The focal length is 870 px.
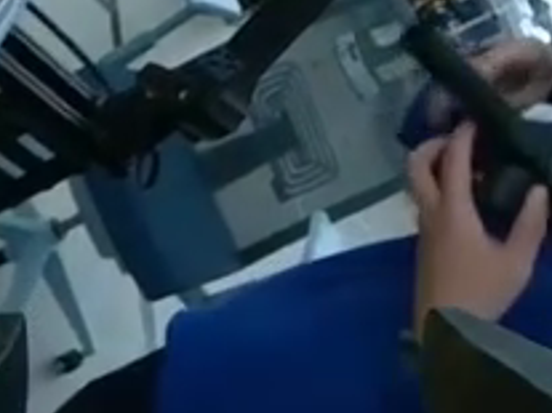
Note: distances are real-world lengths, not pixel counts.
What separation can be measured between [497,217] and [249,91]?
36.3cm

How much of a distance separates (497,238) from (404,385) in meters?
0.126

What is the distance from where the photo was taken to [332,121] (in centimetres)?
203.0

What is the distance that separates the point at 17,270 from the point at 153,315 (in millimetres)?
727

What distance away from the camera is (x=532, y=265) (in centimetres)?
55.2

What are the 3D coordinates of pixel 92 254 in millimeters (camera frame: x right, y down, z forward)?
(-510, 132, 2336)

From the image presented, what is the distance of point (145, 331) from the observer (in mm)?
2474

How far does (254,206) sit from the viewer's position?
2.069 m

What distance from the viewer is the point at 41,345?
6.548ft

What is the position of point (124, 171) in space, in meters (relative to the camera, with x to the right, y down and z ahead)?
(-0.164, -0.037, 0.912)

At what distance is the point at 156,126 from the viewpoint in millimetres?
870

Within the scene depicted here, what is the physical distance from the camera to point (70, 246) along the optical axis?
222.7 cm

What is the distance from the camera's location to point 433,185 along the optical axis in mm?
559

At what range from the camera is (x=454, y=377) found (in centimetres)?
10.1

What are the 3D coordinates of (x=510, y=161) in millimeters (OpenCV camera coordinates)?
(139, -28, 548)

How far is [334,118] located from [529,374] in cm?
195.5
